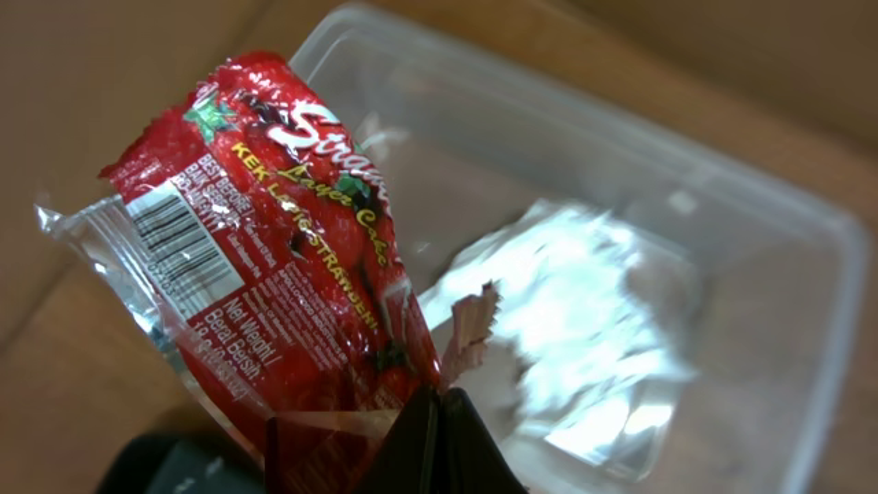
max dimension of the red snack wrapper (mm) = 97
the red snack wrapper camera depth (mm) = 118
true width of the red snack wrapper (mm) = 65
